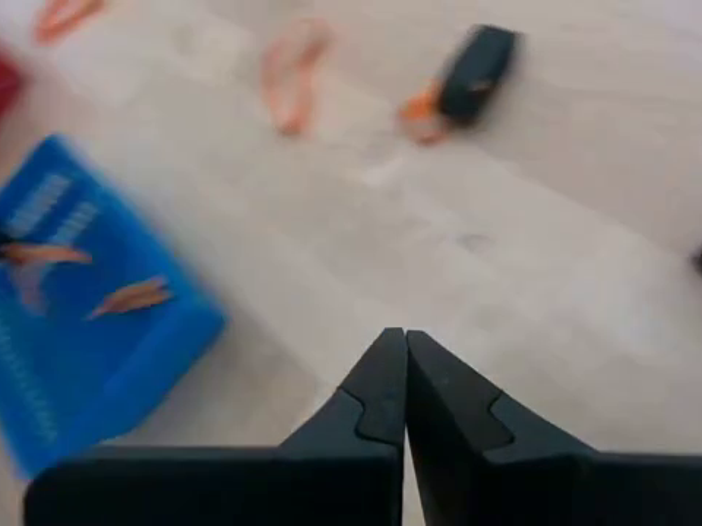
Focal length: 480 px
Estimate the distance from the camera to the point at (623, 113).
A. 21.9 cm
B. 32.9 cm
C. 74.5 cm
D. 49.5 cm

A.

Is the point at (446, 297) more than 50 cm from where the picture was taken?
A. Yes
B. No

B.

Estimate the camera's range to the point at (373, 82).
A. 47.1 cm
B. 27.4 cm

B.

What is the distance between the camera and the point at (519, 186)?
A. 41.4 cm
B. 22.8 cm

B.

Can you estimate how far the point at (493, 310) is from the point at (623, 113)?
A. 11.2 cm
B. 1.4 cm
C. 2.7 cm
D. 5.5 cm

A.

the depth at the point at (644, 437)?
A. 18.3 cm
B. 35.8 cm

A.

